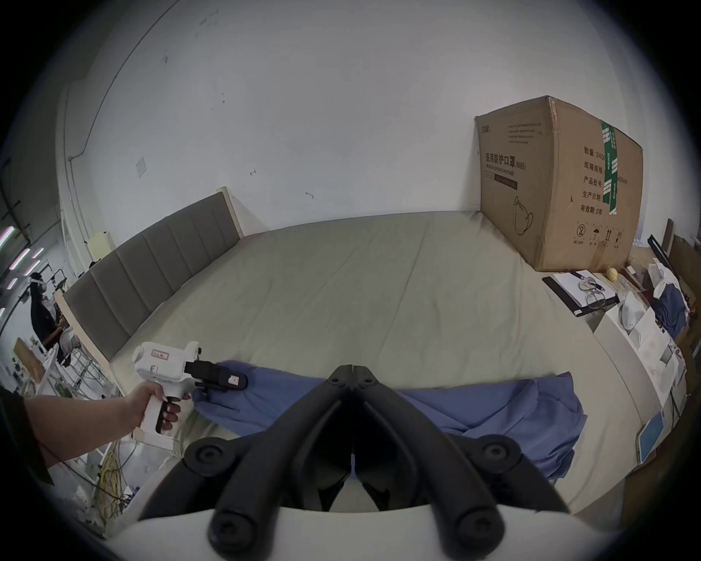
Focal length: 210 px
[request] Kindly provide the distance between the surface at [298, 393] and the surface at [258, 379].
[reply] 9 centimeters
[request] Which of these is closer to the viewer: the surface at [482, 262] or the surface at [211, 156]?
[reply] The surface at [482, 262]
[request] What distance is there between the surface at [482, 262] and the surface at [298, 342]?
[reply] 54 centimeters
[request] What is the depth value of the surface at [298, 342]?
[reply] 41 centimeters
[request] What is the distance between the camera and the surface at [298, 393]?
[reply] 30 centimeters
[request] camera-to-surface at [333, 184] minus camera-to-surface at [258, 379]?
[reply] 70 centimeters
